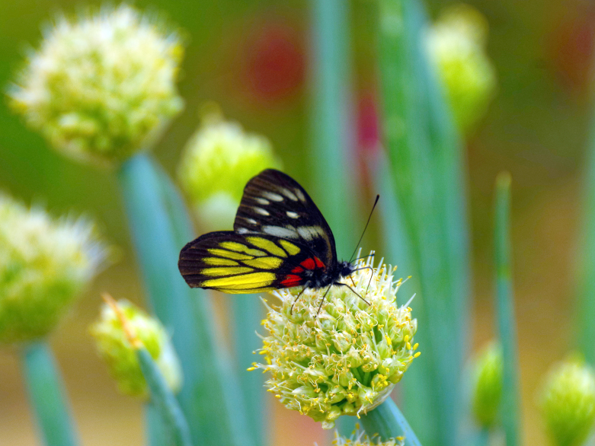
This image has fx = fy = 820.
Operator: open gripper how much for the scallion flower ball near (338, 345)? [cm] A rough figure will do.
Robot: 4 cm
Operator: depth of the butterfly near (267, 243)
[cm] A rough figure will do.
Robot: 21 cm
